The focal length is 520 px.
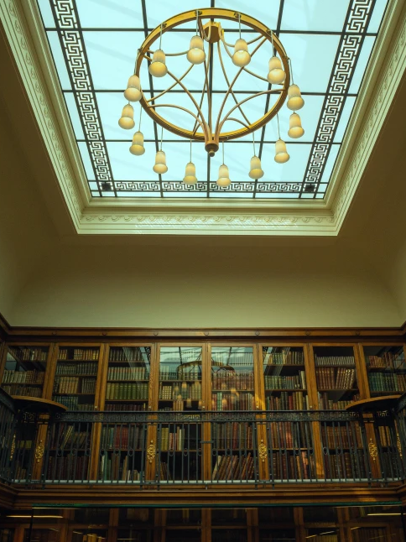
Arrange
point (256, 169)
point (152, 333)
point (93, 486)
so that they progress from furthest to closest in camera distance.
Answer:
point (152, 333) → point (93, 486) → point (256, 169)

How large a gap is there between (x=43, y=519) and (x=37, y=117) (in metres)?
4.01

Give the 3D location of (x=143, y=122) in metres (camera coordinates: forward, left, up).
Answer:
(6.33, 0.72, 1.77)

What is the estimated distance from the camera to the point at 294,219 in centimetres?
751

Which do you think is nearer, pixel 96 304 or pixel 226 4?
pixel 226 4

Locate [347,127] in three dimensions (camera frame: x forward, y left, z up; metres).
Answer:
(6.25, -1.73, 1.72)

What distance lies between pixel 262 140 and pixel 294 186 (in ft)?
3.39

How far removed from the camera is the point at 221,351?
763 centimetres

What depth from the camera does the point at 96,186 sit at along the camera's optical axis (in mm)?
7343

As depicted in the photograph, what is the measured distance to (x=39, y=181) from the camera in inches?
253

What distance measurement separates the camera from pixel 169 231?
7446mm

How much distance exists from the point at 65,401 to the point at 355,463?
396 cm

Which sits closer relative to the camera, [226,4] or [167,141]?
[226,4]

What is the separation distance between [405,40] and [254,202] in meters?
3.15

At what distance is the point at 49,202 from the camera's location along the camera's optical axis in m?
6.81

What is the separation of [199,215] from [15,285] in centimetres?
289

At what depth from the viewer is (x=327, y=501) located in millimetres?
5486

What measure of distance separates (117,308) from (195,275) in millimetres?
1283

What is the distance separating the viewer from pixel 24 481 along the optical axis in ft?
18.9

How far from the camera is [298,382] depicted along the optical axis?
24.3 ft

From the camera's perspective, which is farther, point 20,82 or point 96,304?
point 96,304

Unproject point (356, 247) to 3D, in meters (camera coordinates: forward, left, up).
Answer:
(7.75, -2.27, 0.35)

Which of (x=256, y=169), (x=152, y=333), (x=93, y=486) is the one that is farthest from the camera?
(x=152, y=333)
